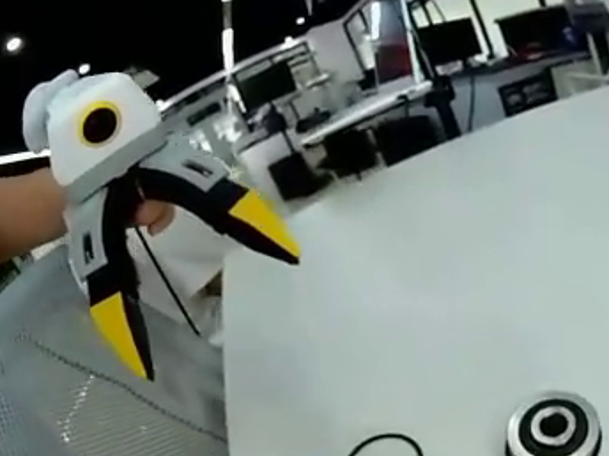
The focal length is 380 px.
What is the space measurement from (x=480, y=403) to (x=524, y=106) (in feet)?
6.802

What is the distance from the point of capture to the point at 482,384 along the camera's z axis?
0.170 m

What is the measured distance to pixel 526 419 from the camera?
0.121m

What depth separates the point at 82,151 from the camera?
0.644 ft

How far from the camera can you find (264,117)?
3.690m

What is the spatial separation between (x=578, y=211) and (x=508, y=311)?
14.7 centimetres

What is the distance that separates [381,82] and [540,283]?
0.768 metres

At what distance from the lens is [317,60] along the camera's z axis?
466.0 cm

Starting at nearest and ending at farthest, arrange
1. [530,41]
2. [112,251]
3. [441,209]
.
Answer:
[112,251] → [441,209] → [530,41]

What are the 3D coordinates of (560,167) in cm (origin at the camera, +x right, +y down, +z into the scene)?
(29.4, -8.3, 36.1)

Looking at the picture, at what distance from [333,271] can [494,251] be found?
161 millimetres

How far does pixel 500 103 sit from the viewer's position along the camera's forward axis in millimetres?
1749

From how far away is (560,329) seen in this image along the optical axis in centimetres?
17.3

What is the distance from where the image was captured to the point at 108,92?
19.3 centimetres

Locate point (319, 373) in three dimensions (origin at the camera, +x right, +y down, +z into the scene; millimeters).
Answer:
(8, 100, 244)

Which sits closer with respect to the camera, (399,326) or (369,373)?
(369,373)

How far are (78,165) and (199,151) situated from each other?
80 mm

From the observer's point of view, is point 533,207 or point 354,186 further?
point 354,186

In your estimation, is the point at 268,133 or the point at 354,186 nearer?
the point at 354,186

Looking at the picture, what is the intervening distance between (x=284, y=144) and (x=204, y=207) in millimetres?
3723

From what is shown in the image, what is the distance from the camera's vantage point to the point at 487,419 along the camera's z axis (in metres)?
0.149

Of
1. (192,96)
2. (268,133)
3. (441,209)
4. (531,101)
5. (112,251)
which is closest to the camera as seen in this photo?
(112,251)

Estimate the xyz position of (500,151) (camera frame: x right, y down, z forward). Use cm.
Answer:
(28.3, -12.4, 49.3)
